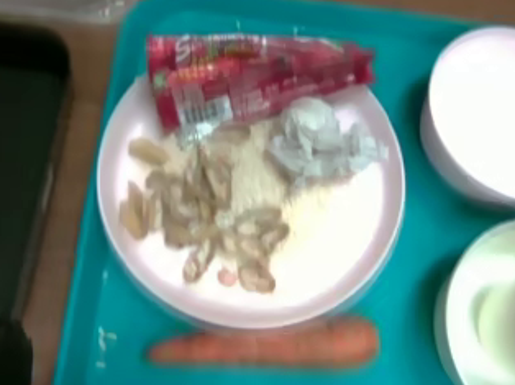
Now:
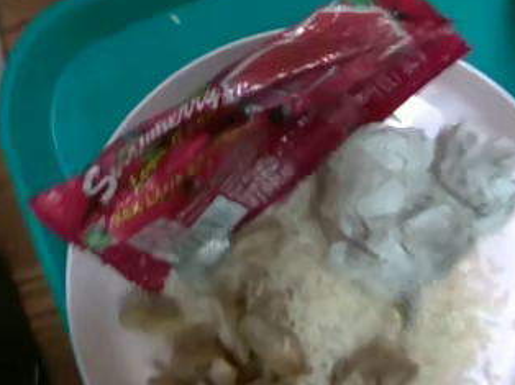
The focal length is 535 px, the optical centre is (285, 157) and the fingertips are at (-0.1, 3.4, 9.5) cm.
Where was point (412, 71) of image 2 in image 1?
[348, 76]
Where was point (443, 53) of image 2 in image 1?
[363, 78]
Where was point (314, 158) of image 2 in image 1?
[280, 106]
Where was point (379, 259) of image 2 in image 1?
[301, 147]
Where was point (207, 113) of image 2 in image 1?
[249, 43]
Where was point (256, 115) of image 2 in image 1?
[270, 57]
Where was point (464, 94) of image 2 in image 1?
[366, 113]
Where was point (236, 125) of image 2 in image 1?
[259, 57]
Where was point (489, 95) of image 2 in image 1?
[377, 115]
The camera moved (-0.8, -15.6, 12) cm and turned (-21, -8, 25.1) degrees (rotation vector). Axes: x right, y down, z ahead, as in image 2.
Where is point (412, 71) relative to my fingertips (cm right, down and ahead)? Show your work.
In image 1: (348, 76)
Lens distortion: small
Corrected for the turn = (348, 76) rotated by (21, 8, -25.1) degrees = (343, -187)
Disparity in y = -187 - 71 = -258 px
Pixels from centre = -187 - 157 = -344 px
Depth = (focal length · move down - pixels from centre · move ahead) / disparity = (535 · (-15.6) - (-344) · 12) / (-258) = (-8346 - (-4128)) / (-258) = -4218 / (-258) = 16.3 cm
Right of the camera = (x - centre x) · depth / focal length = (412 - 285) · 16.3 / 535 = 3.9 cm
Down from the camera = (y - centre y) · depth / focal length = (71 - 157) · 16.3 / 535 = -2.6 cm
From the fingertips = (right, down, depth) - fingertips = (3.9, -2.6, 16.3) - (-0.1, 3.4, 9.5) = (4.0, -6.0, 6.8) cm
Is that point where the fingertips would close? no
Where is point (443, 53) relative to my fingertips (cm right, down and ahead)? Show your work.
In image 1: (363, 78)
Lens distortion: small
Corrected for the turn = (363, 78) rotated by (21, 8, -25.1) degrees = (361, -194)
Disparity in y = -194 - 53 = -247 px
Pixels from centre = -194 - 157 = -351 px
Depth = (focal length · move down - pixels from centre · move ahead) / disparity = (535 · (-15.6) - (-351) · 12) / (-247) = (-8346 - (-4212)) / (-247) = -4134 / (-247) = 16.7 cm
Right of the camera = (x - centre x) · depth / focal length = (443 - 285) · 16.7 / 535 = 4.9 cm
Down from the camera = (y - centre y) · depth / focal length = (53 - 157) · 16.7 / 535 = -3.2 cm
From the fingertips = (right, down, depth) - fingertips = (4.9, -3.2, 16.7) - (-0.1, 3.4, 9.5) = (5.0, -6.6, 7.2) cm
Is that point where the fingertips would close? no
